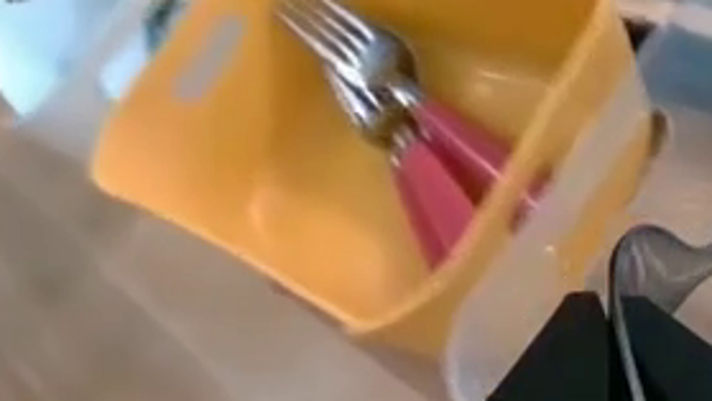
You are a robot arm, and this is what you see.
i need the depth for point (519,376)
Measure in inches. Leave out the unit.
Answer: 3.1
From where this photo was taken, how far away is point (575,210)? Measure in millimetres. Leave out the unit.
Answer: 230
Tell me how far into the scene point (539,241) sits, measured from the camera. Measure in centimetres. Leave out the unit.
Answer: 22.3
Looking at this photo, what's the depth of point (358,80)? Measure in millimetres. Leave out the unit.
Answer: 377
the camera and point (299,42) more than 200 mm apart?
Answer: yes
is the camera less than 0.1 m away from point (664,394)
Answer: yes
